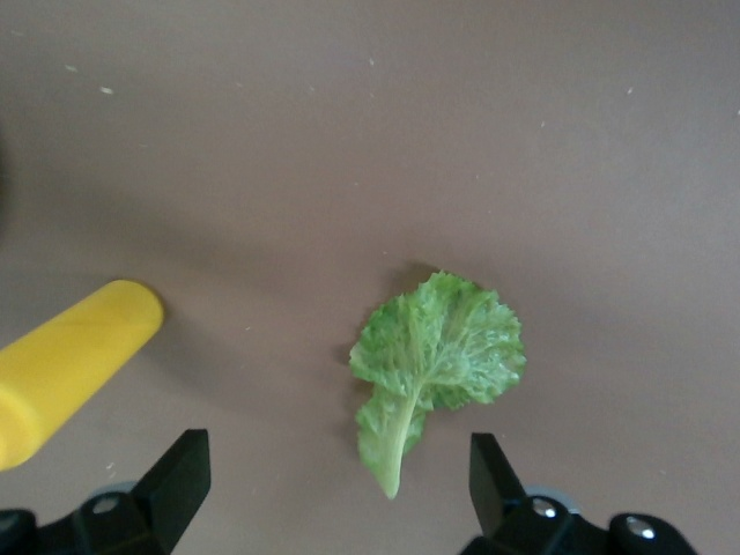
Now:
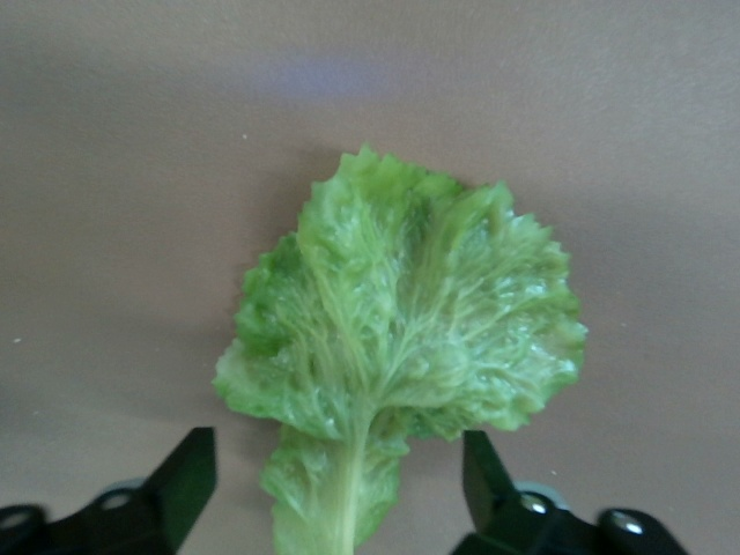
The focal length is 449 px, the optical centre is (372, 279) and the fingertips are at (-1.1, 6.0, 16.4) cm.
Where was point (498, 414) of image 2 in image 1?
[480, 394]
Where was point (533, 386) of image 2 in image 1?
[497, 383]
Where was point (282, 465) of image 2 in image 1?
[370, 407]
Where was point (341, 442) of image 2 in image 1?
[405, 398]
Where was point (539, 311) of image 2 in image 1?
[504, 348]
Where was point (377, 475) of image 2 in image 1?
[414, 421]
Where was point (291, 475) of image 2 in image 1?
[374, 413]
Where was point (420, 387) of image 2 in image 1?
[446, 375]
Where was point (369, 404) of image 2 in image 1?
[421, 380]
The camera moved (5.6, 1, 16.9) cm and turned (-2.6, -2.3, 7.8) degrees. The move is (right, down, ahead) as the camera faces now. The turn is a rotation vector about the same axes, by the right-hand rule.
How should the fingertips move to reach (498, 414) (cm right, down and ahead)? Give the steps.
Same point in image 1: (480, 394)
Lens distortion: small
Without the rotation = (480, 394) rotated by (2.6, 2.3, -7.8) degrees = (511, 357)
Shift in y = 357 - 414 = -57 px
Pixels from centre = 357 - 279 = 78 px
Depth = (focal length · move down - pixels from centre · move ahead) / shift = (449 · 1 - 78 · 16.9) / (-57) = (449 - 1318.2) / (-57) = -869.2 / (-57) = 15.2 cm
Right of the camera = (x - centre x) · depth / focal length = (498 - 372) · 15.2 / 449 = 4.3 cm
Down from the camera = (y - centre y) · depth / focal length = (414 - 279) · 15.2 / 449 = 4.6 cm
From the fingertips = (right, down, depth) - fingertips = (4.3, 4.6, 15.2) - (-1.1, 6.0, 16.4) = (5.4, -1.4, -1.2) cm
Between the fingers? no
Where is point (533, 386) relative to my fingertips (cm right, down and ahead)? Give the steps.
Same point in image 1: (497, 383)
Lens distortion: small
Without the rotation = (497, 383) rotated by (2.6, 2.3, -7.8) degrees = (527, 344)
Shift in y = 344 - 386 = -42 px
Pixels from centre = 344 - 279 = 65 px
Depth = (focal length · move down - pixels from centre · move ahead) / shift = (449 · 1 - 65 · 16.9) / (-42) = (449 - 1098.5) / (-42) = -649.5 / (-42) = 15.5 cm
Right of the camera = (x - centre x) · depth / focal length = (533 - 372) · 15.5 / 449 = 5.6 cm
Down from the camera = (y - centre y) · depth / focal length = (386 - 279) · 15.5 / 449 = 3.7 cm
From the fingertips = (right, down, depth) - fingertips = (5.6, 3.7, 15.5) - (-1.1, 6.0, 16.4) = (6.7, -2.3, -0.9) cm
Between the fingers? no
